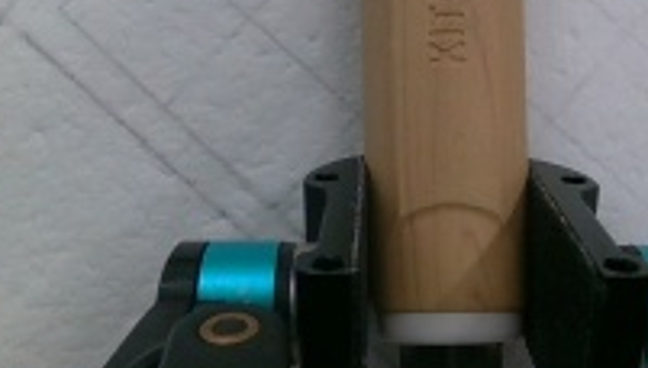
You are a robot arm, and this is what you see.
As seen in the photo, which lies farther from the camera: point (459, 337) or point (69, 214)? point (69, 214)
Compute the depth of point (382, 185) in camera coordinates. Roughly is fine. 9cm
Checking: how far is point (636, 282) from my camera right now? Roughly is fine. 6cm
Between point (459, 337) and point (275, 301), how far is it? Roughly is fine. 2cm
